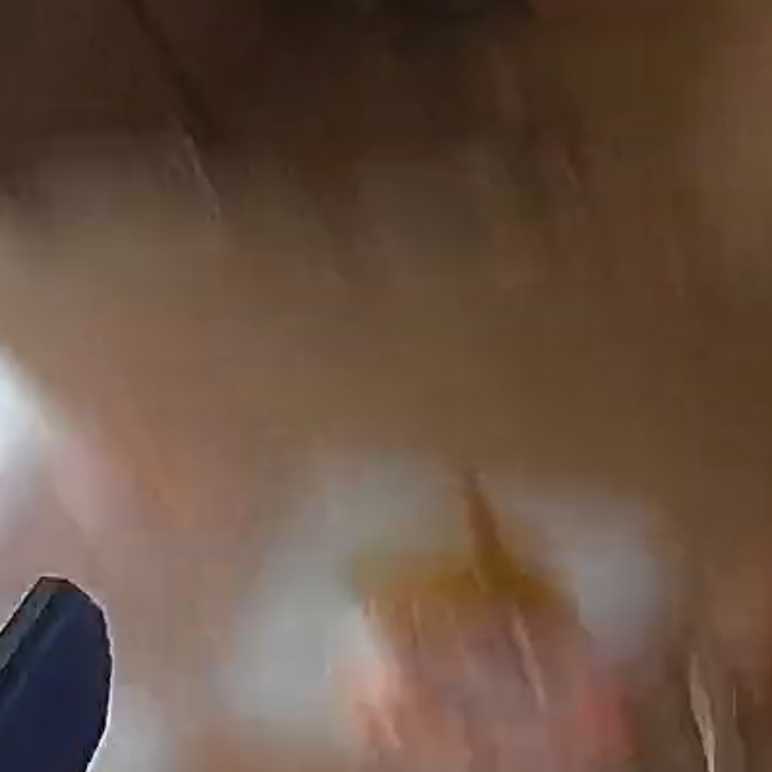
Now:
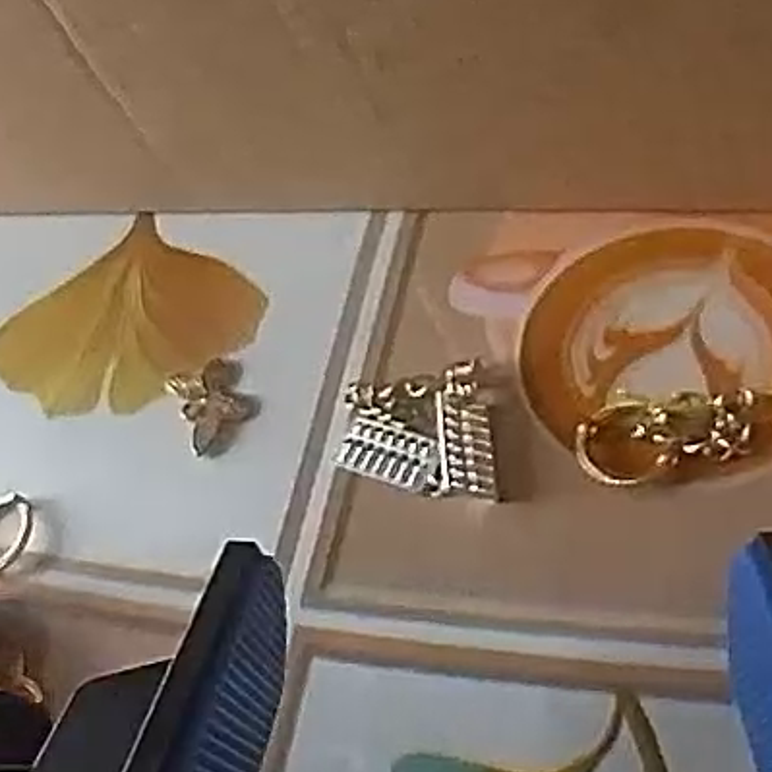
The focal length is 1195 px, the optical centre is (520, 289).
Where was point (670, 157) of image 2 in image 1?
out of view
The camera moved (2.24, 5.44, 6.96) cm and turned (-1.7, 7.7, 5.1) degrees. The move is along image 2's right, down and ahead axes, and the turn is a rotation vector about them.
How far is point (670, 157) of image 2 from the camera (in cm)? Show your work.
Match in image 1: out of view, so can't triangulate
Depth ≈ 15.9 cm
